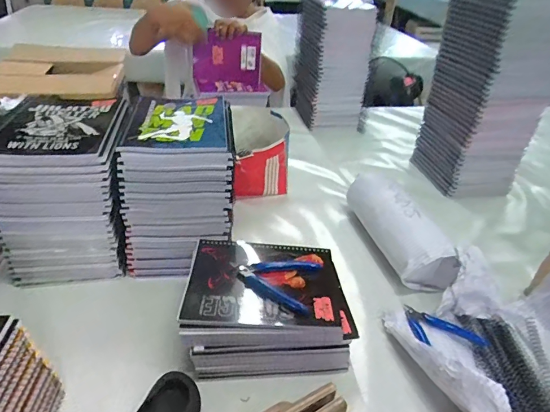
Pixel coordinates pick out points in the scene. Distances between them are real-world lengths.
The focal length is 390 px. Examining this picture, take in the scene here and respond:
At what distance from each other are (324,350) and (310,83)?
33.32 inches

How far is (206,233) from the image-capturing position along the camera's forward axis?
602 millimetres

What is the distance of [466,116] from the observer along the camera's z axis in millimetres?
800

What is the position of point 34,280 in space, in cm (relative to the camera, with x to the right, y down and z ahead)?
(-36.9, 11.4, 59.9)

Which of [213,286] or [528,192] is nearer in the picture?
[213,286]

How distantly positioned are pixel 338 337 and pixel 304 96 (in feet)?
2.882

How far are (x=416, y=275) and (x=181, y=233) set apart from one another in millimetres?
374

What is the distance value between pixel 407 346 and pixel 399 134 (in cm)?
80.6

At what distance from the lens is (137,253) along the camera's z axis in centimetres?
61.3

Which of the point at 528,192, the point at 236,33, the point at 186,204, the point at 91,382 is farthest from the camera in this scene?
the point at 236,33

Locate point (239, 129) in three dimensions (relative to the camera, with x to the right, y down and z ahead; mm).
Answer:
(-88, -188, 959)

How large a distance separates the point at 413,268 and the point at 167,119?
44.7cm

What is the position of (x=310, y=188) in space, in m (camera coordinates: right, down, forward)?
(0.076, -0.038, 0.831)

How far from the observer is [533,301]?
59.1 cm

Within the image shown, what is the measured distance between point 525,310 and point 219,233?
476 millimetres

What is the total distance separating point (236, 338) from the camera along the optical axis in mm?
479

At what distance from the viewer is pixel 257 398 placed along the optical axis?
1.601ft

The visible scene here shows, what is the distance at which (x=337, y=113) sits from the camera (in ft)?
3.839

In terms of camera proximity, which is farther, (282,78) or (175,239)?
(282,78)

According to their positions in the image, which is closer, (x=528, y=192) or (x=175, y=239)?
(x=175, y=239)

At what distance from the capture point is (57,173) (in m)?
0.513

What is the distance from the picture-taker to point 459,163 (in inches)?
33.97

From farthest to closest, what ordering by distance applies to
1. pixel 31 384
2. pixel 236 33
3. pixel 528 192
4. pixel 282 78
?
pixel 282 78
pixel 236 33
pixel 528 192
pixel 31 384
